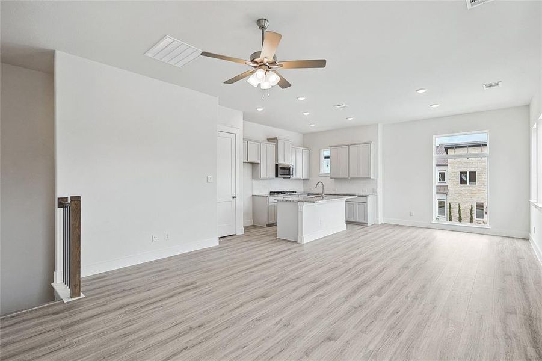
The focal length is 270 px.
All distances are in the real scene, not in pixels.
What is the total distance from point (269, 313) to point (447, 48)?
374 cm

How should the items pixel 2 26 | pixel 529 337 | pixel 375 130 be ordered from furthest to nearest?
pixel 375 130 → pixel 2 26 → pixel 529 337

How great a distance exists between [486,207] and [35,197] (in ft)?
29.2

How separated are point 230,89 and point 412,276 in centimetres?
415

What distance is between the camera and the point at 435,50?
337 centimetres

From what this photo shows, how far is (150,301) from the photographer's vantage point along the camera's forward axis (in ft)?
9.61

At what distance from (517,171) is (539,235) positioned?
6.65 ft

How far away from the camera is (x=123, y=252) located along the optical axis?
3.99 metres

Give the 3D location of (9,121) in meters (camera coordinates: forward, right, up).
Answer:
(3.75, -3.66, 0.82)

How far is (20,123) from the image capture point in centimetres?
384

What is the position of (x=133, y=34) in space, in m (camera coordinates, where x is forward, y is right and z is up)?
(3.06, -1.57, 1.67)

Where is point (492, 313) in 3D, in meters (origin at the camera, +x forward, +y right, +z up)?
(2.65, 2.19, -1.32)

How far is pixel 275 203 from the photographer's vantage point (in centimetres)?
753

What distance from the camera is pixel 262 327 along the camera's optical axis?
2.40 meters

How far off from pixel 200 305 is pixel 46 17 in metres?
3.36

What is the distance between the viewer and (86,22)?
2.83m

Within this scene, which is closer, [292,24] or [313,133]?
[292,24]

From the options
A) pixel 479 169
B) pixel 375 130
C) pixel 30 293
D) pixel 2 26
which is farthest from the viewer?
pixel 375 130

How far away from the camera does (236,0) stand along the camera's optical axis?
2473 millimetres

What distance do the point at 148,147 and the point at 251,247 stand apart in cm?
256

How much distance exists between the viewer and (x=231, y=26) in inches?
114

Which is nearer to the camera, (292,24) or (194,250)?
(292,24)
